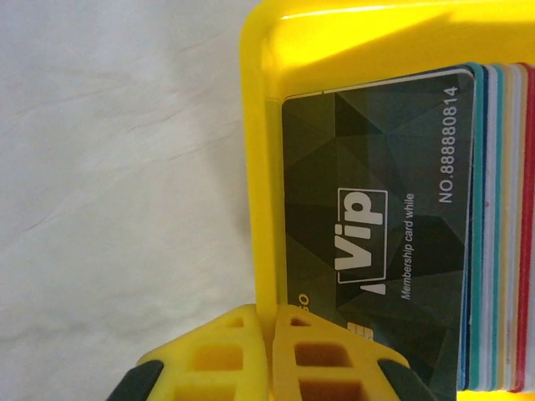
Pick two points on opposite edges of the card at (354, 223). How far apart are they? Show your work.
Real span ≈ 4.5 cm
Edge pixels: (285, 218), (466, 233)
Span in the image = √((466 - 285)² + (233 - 218)²) = 182 px
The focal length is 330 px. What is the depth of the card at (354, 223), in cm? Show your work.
Depth = focal length · real span / span in the image = 330 · 4.5 / 182 = 8.2 cm
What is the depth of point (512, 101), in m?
0.072
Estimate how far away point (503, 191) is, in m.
0.074
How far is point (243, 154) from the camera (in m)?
0.115
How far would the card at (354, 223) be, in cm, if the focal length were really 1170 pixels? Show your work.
Depth = focal length · real span / span in the image = 1170 · 4.5 / 182 = 28.9 cm
